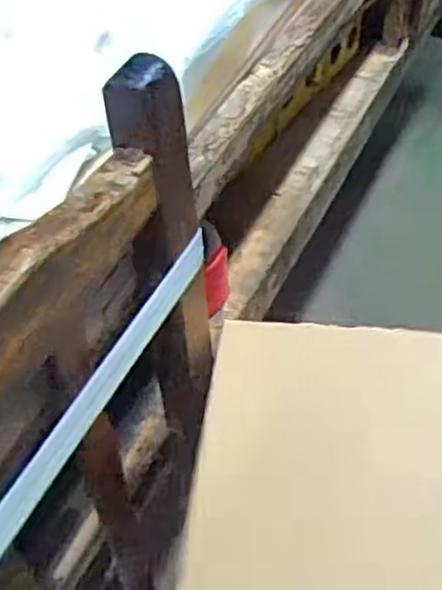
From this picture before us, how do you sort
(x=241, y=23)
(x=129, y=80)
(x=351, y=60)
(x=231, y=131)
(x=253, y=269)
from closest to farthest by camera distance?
(x=129, y=80) < (x=231, y=131) < (x=241, y=23) < (x=253, y=269) < (x=351, y=60)

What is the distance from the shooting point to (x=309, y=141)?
0.802 m

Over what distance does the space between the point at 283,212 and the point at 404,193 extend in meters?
1.245

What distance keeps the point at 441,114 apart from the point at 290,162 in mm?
1260

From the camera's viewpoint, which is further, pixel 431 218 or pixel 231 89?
pixel 431 218

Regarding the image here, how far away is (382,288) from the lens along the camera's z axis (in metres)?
1.888

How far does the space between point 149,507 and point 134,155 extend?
1.073ft

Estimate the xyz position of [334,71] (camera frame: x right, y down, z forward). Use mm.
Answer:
(143, -279, 887)

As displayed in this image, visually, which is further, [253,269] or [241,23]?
[253,269]

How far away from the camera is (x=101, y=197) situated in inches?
12.43

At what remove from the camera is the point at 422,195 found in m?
1.916

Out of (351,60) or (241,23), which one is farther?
(351,60)

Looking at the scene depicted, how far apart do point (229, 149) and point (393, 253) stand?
148.3 centimetres

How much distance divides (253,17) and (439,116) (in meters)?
1.476

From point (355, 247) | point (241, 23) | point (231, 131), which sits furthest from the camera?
point (355, 247)

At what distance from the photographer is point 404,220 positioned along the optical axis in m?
1.910

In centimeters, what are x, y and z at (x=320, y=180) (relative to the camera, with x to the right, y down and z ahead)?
(10.8, -12.4, 77.6)

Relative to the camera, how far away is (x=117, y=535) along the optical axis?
55.3 cm

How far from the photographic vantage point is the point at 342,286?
1.861 m

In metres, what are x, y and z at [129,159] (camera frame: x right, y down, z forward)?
(-0.043, -0.063, 0.335)

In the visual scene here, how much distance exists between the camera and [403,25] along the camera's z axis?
2.956 feet

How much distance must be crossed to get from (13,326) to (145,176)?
0.317 feet

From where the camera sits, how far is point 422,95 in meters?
1.857
